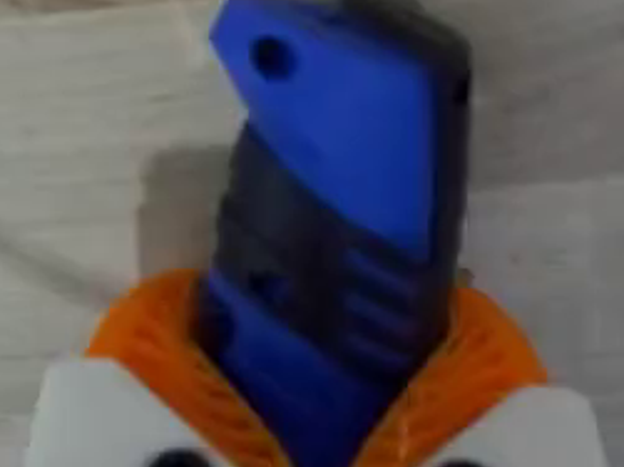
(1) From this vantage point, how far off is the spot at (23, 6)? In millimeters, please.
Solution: 171 mm
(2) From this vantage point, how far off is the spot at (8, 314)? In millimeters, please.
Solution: 204 mm
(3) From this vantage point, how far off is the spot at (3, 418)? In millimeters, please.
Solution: 218 mm
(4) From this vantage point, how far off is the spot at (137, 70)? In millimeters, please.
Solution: 178 mm
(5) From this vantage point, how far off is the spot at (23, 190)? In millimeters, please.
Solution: 189 mm
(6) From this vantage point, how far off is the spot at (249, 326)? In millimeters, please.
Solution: 170 mm
